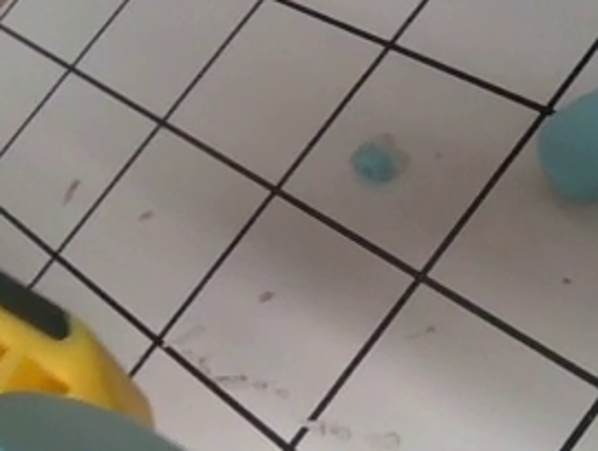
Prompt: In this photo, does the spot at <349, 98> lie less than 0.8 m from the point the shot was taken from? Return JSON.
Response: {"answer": true}

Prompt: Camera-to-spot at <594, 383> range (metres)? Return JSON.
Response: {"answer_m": 0.351}

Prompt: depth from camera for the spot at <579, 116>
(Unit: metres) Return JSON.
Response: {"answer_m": 0.387}

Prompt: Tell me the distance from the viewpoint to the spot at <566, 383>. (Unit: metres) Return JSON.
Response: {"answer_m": 0.355}

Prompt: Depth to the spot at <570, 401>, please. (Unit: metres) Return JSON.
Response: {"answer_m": 0.351}

